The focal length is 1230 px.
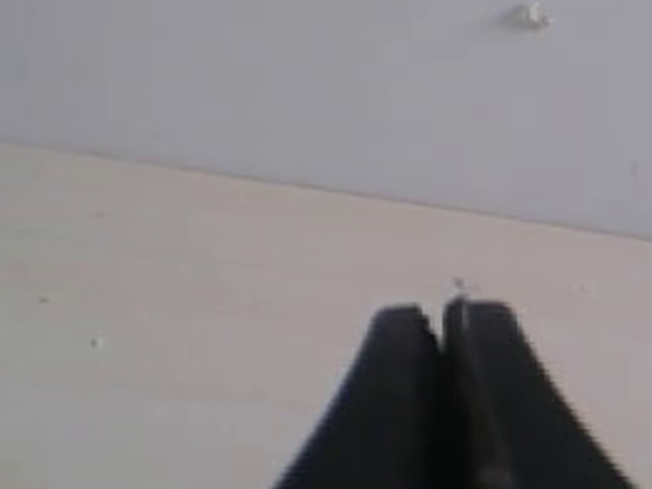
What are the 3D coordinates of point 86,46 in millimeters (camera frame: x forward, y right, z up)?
(652, -126, 105)

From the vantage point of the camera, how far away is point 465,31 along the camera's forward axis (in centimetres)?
64.1

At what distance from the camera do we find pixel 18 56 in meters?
0.66

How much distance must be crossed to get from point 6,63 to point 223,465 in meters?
0.28

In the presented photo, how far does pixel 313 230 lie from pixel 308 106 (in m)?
0.07

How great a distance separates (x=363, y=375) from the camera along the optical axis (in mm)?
102

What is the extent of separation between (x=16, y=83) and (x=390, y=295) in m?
0.23

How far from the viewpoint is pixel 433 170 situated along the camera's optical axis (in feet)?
2.27

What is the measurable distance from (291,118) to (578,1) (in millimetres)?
169

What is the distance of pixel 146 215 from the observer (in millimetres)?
648

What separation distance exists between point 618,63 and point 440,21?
0.10 metres

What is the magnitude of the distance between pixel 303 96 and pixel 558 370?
7.98 inches

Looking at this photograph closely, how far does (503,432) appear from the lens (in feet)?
0.30

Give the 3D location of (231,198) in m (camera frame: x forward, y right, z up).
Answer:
(0.680, -0.052, 0.026)

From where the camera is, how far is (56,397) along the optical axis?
507 millimetres

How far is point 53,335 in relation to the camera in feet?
1.78

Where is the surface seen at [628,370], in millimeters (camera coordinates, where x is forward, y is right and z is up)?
(592, 144, -60)

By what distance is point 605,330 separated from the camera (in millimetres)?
621
